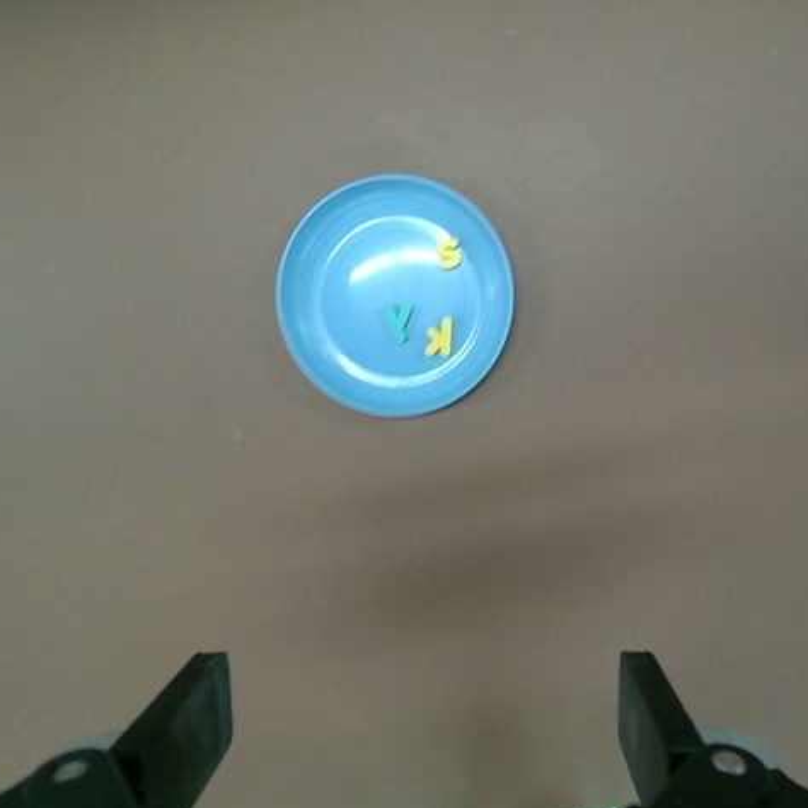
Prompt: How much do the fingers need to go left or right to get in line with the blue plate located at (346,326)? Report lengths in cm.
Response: left 9.6

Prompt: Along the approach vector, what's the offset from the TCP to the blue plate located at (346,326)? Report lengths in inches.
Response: 16.4

